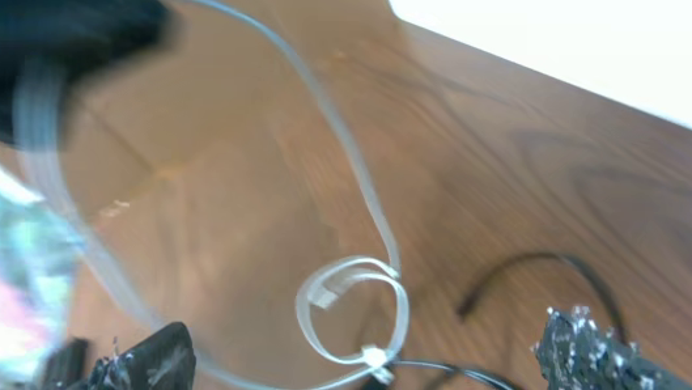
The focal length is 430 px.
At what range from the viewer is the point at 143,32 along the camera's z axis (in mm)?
140

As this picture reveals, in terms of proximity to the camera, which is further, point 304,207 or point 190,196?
point 190,196

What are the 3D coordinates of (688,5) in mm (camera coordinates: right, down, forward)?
(276, -152, 336)

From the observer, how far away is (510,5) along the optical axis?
0.541 m

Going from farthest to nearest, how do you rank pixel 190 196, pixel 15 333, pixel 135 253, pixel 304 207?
pixel 15 333 > pixel 190 196 > pixel 135 253 > pixel 304 207

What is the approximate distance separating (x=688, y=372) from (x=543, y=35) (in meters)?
0.396

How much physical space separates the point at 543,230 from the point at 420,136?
23.6 cm

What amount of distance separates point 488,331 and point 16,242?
3.240 ft

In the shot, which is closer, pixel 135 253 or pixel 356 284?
pixel 356 284

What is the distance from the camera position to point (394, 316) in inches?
16.25

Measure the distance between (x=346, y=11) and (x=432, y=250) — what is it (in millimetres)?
615

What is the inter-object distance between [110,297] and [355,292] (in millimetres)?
444

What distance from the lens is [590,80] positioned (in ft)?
1.602

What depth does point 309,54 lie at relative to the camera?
0.895 m

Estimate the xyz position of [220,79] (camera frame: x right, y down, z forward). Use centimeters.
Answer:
(-25.2, -23.3, 86.5)

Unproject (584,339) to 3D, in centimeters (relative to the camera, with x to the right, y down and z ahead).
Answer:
(4.6, 2.8, 7.9)

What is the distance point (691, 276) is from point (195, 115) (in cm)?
84.1

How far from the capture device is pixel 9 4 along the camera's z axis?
5.23 inches

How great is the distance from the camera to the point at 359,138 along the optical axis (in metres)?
0.654

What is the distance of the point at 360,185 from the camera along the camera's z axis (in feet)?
1.891

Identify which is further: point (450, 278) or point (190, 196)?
point (190, 196)

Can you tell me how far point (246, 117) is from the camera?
0.904 m

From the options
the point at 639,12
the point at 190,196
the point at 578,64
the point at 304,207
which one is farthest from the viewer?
the point at 190,196
